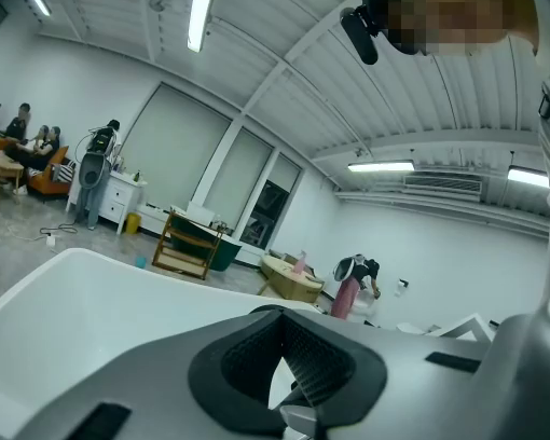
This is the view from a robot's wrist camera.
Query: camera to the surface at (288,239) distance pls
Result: approximately 3.57 meters
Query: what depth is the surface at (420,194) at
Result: approximately 2.28 meters
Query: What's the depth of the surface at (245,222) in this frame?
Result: approximately 3.13 meters
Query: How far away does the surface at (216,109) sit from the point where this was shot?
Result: approximately 2.55 meters
